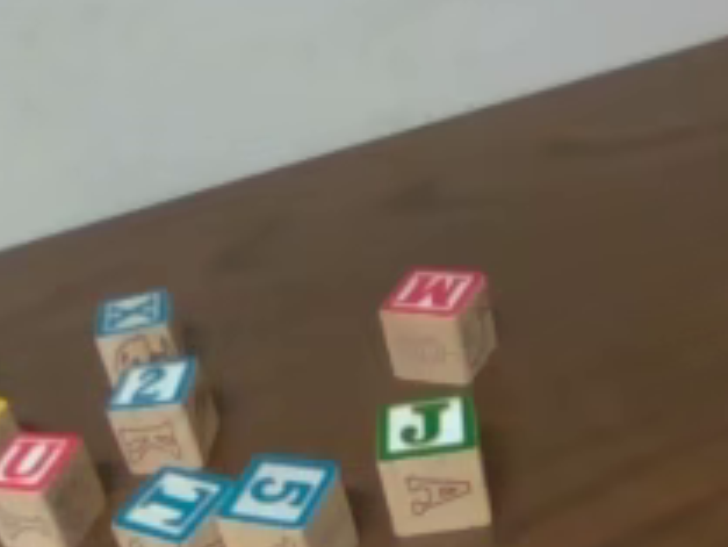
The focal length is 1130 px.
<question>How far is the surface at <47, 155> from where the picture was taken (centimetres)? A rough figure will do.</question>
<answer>60</answer>
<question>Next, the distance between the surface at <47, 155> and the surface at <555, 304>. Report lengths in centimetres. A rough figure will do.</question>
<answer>29</answer>
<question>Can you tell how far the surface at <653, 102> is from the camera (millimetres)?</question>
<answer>597</answer>
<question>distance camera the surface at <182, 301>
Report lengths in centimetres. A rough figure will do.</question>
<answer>51</answer>
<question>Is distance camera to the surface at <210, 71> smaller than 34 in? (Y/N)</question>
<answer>Y.</answer>
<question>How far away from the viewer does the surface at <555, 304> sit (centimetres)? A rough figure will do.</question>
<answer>45</answer>
